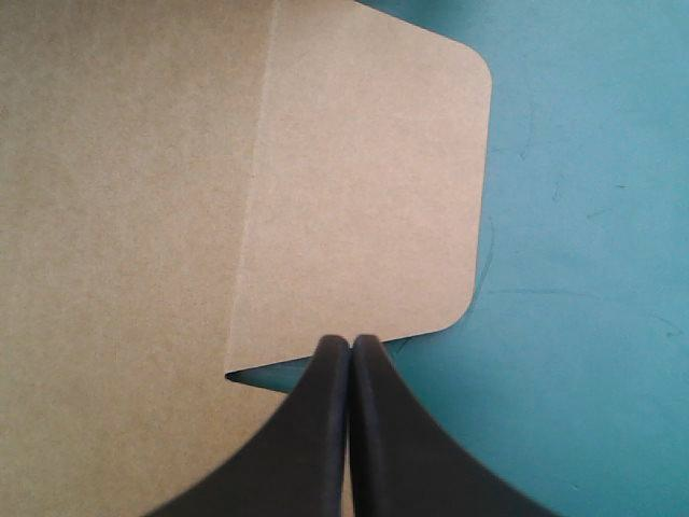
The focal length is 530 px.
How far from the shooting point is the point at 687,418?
21.4cm

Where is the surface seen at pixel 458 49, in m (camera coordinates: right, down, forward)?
(0.052, -0.084, 0.243)

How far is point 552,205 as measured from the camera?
23.0 centimetres

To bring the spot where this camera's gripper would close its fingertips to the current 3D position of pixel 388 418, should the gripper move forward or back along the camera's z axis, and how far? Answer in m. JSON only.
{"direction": "back", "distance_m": 0.039}

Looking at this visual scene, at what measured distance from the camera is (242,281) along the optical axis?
234 millimetres

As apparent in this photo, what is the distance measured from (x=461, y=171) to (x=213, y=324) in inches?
5.01

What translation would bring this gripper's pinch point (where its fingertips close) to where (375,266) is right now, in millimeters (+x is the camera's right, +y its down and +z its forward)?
(13, -18, 108)

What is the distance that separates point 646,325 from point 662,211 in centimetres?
4.9

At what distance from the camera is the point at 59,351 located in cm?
23.4

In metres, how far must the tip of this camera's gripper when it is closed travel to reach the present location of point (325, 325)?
0.107

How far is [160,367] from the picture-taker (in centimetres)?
22.9

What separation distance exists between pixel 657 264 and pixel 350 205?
0.428 feet

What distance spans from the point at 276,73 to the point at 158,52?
0.057 metres

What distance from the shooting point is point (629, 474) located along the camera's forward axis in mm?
212

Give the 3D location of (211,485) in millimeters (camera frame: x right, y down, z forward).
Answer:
(-16, 31, 65)

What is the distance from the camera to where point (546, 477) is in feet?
0.703

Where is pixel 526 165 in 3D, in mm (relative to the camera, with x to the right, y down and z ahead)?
(80, -30, 234)

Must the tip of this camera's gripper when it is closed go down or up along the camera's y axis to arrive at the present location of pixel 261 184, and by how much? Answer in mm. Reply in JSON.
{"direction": "up", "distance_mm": 54}

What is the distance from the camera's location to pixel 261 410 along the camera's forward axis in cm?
22.2

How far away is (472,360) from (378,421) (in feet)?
0.493

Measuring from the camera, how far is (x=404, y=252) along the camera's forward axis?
0.757 feet

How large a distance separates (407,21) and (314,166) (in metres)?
0.081
